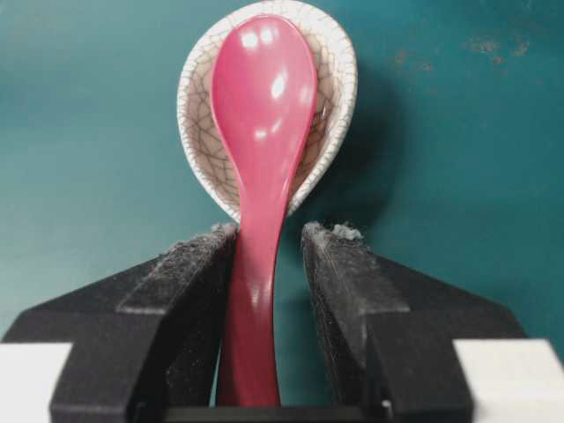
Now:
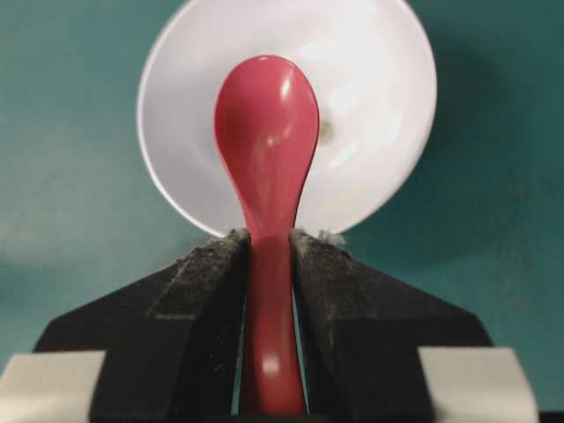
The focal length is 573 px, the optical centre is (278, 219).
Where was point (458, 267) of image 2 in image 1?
out of view
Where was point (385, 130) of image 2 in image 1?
out of view
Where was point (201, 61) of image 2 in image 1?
out of view
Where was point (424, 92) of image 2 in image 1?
out of view
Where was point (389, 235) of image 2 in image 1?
out of view
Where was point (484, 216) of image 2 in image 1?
out of view
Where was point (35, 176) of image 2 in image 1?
out of view
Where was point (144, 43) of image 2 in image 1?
out of view
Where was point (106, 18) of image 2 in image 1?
out of view
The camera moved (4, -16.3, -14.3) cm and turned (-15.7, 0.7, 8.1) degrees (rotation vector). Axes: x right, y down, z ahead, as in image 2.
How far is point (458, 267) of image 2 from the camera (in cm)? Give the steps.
Match in image 1: out of view, so can't triangulate
Depth by eye ≈ 31.5 cm
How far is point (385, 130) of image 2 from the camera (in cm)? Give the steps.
Match in image 1: out of view, so can't triangulate
Depth by eye ≈ 30.6 cm
